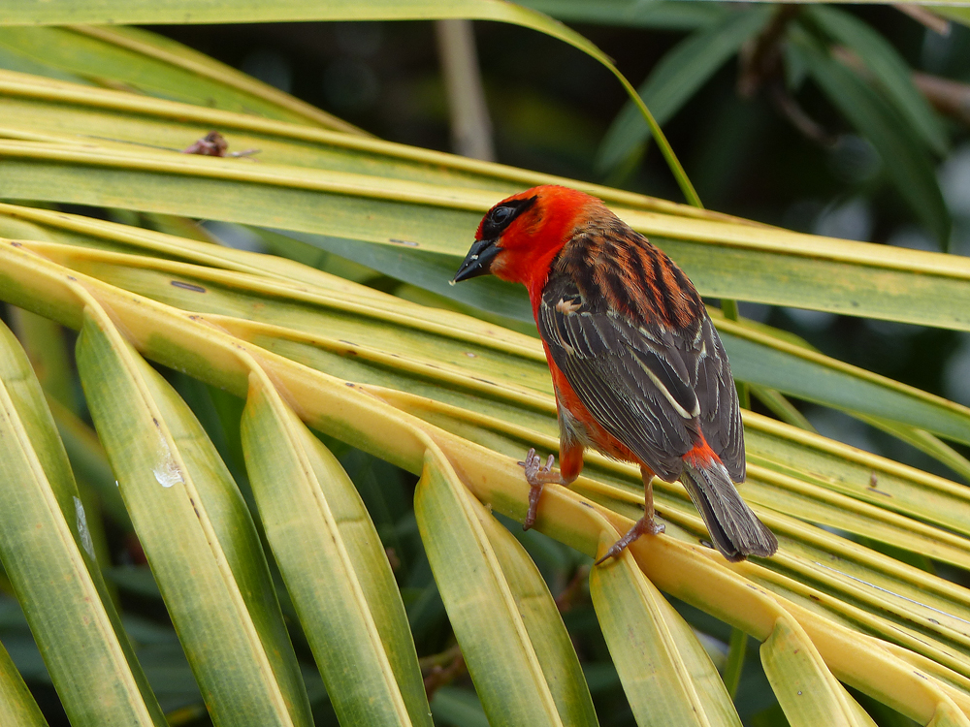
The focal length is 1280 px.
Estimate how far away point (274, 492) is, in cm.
25.1
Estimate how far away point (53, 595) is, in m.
0.24
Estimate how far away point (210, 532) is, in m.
0.24
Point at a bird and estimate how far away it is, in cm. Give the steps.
Position in the image: (624, 360)
Opposite edges: (525, 191), (743, 557)
Apparent span = √((743 - 525)² + (557 - 191)²) = 426 px
Actual span ≈ 10.7 cm
Distance = focal length · actual span / apparent span = 1280 · 10.7 / 426 = 32.2 cm
